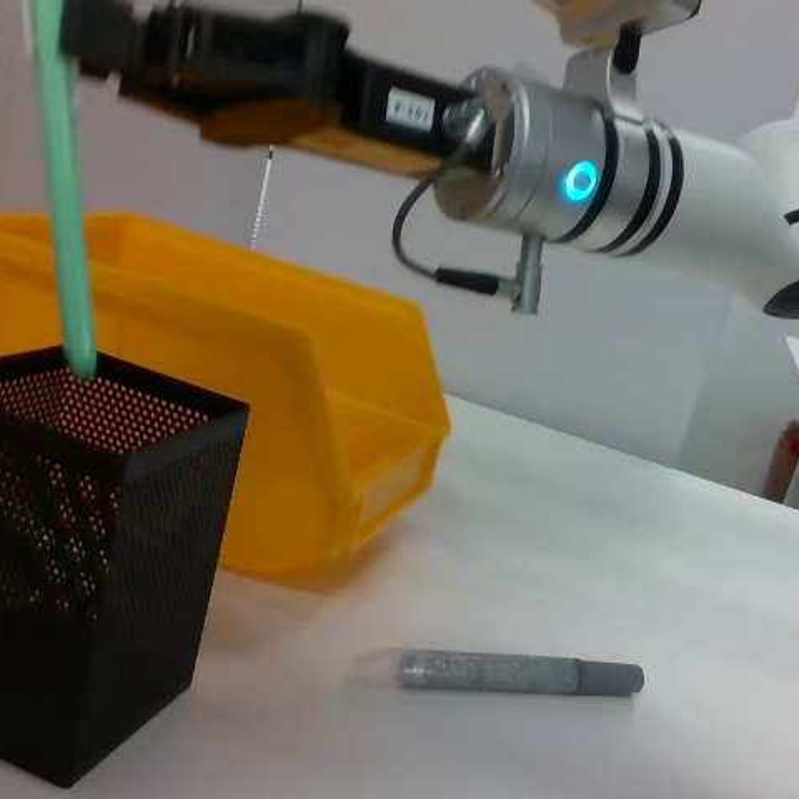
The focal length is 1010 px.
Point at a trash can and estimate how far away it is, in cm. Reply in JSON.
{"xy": [188, 268], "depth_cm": 55.8}
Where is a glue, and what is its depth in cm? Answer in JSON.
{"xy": [520, 674], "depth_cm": 41.4}
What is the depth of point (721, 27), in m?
0.734
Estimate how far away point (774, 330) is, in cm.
256.5
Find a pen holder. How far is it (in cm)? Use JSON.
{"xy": [72, 568], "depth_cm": 28.7}
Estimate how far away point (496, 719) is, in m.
0.395
